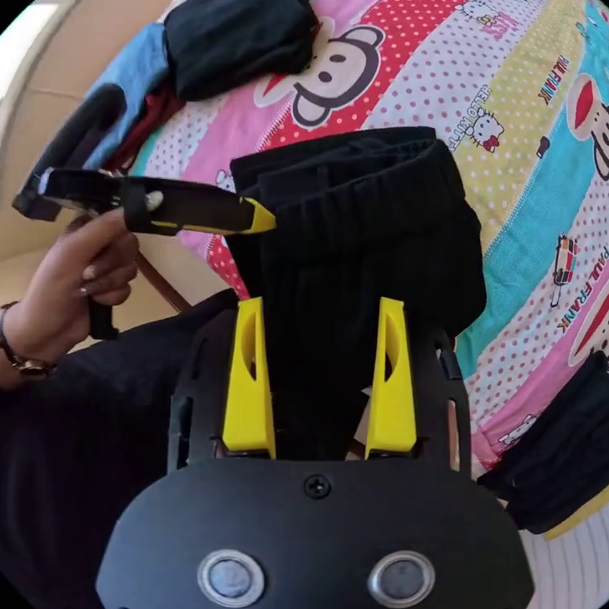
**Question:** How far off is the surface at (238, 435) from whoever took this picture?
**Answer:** 6.1 cm

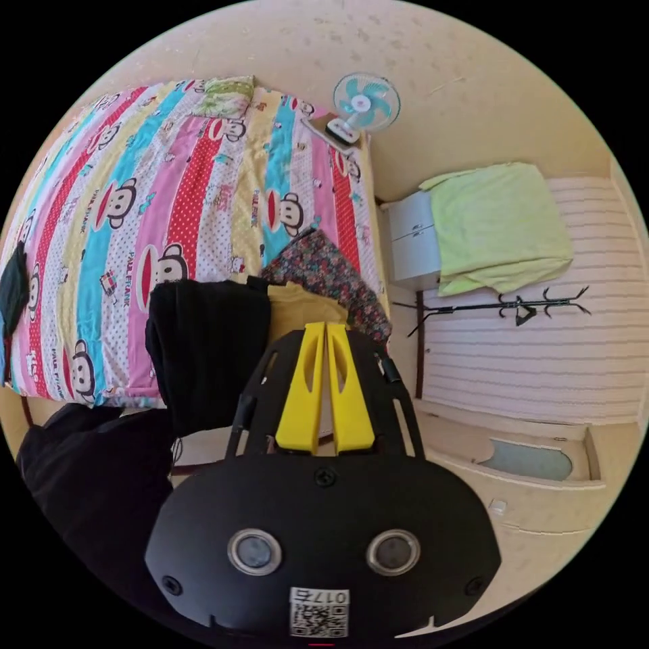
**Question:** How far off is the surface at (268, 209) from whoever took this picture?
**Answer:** 60.1 cm

